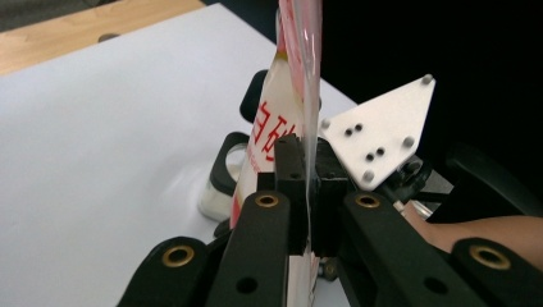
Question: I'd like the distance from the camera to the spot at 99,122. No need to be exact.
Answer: 34cm

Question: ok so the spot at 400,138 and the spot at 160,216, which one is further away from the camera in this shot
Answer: the spot at 160,216

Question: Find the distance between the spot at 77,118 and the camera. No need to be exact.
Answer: 33cm

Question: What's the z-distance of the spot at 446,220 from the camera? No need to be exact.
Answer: 52cm

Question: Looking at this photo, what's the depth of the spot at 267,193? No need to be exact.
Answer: 8cm

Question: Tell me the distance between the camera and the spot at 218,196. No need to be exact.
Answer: 28cm

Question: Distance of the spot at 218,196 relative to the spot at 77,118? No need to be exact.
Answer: 20cm

